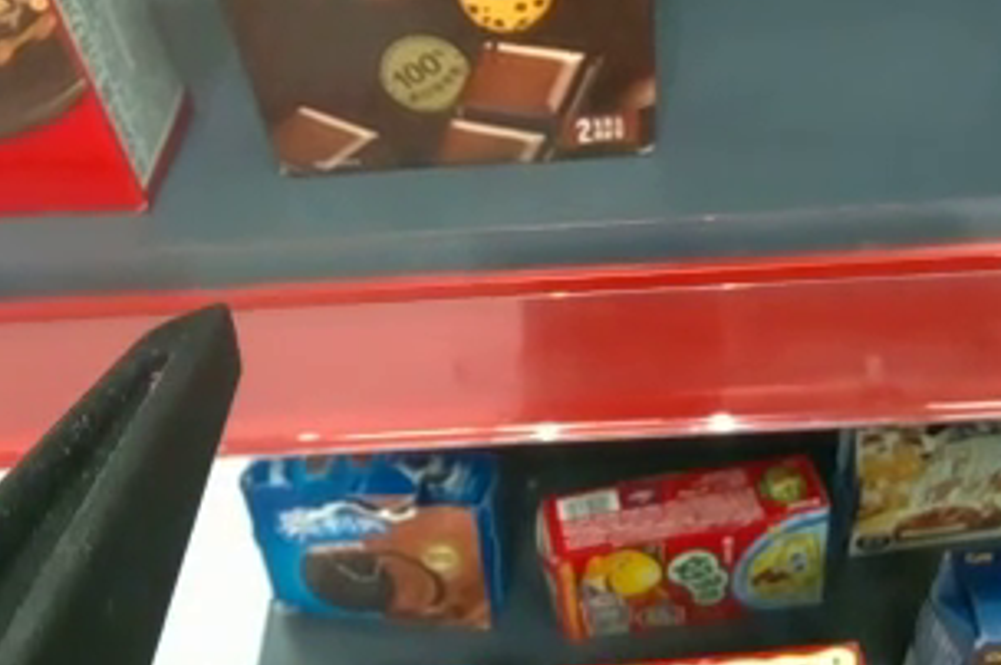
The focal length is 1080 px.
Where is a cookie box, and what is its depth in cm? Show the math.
Pixel: (689, 548)
Endpoints: (546, 569), (826, 529)
Size in pixels = √((826 − 546)² + (569 − 529)²) = 283 px
Real size ≈ 13.9 cm
Depth = focal length × real size ÷ size in pixels = 1080 × 13.9 ÷ 283 = 53.0 cm
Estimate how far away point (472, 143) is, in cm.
23.4
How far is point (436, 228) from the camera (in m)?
0.224
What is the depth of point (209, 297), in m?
0.223
